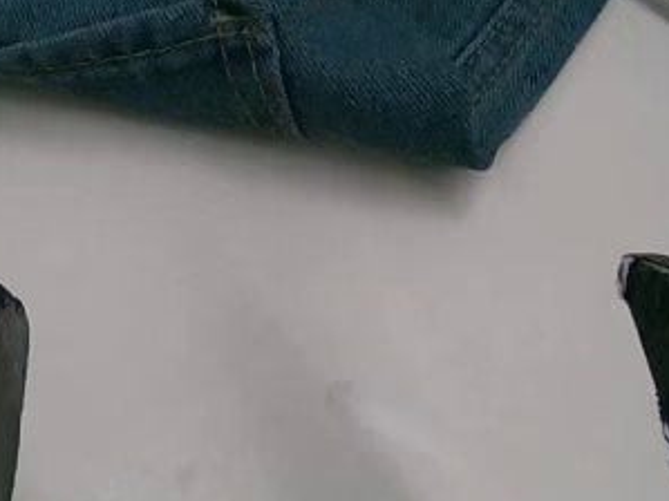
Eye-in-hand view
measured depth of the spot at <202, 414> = 7 inches
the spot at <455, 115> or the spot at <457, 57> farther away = the spot at <457, 57>
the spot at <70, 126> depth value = 8 inches
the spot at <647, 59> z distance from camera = 9 inches
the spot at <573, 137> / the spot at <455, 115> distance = 2 inches
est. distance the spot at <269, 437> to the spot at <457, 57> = 4 inches
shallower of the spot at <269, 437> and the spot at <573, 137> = the spot at <269, 437>
